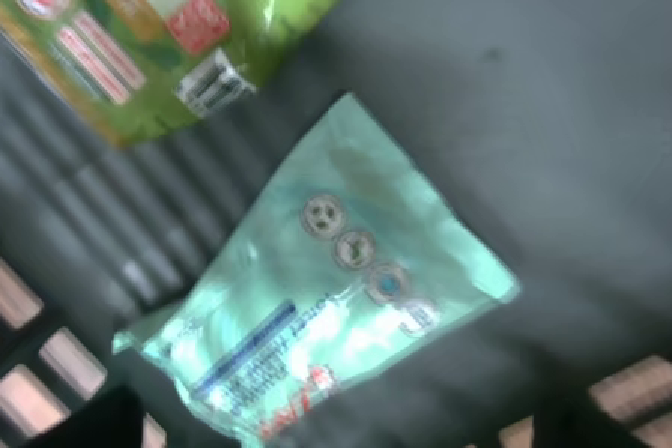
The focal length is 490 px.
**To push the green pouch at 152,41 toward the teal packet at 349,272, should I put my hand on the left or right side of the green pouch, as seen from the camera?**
left

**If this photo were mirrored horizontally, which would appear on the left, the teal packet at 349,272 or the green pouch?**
the teal packet

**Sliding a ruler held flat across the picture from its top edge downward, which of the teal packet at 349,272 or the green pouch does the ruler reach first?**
the green pouch

